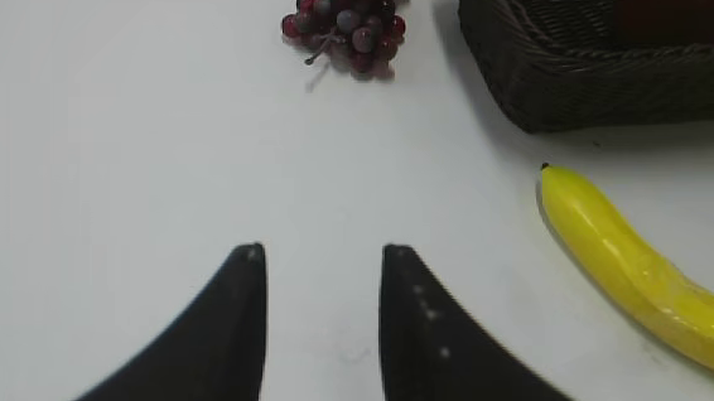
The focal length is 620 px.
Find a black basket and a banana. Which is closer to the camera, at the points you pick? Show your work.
Black basket: at (500, 6), depth ≈ 39.4 cm
Banana: at (626, 259), depth ≈ 35.2 cm
Depths: 35.2 < 39.4
Closer: banana
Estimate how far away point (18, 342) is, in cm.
31.3
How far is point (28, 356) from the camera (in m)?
0.309
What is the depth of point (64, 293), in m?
0.331
